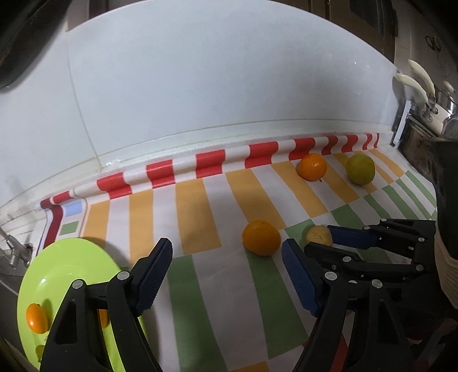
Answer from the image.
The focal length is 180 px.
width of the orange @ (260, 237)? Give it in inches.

About 1.4 inches.

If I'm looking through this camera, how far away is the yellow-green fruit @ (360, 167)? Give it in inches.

About 8.0 inches.

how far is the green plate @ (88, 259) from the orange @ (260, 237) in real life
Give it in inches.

About 6.9 inches.

